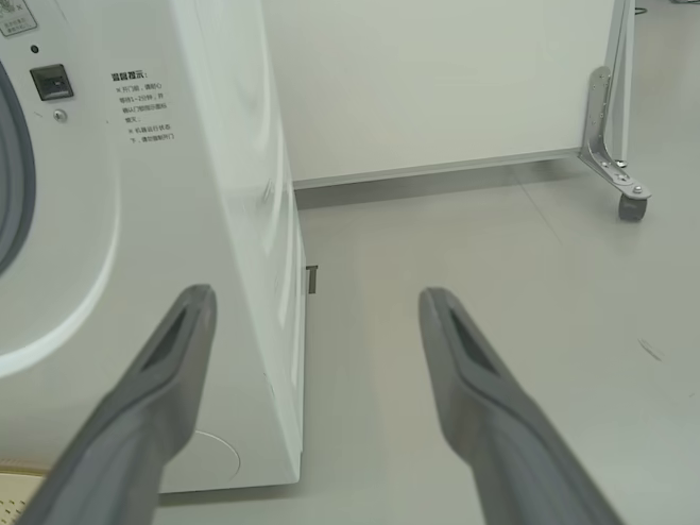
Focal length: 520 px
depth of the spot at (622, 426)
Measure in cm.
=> 64.5
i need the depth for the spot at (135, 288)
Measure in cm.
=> 39.2
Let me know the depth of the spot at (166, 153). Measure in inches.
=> 13.2
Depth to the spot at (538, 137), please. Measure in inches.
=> 42.9
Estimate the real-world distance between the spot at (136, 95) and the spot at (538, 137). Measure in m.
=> 0.943
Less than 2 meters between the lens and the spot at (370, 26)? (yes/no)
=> Yes.
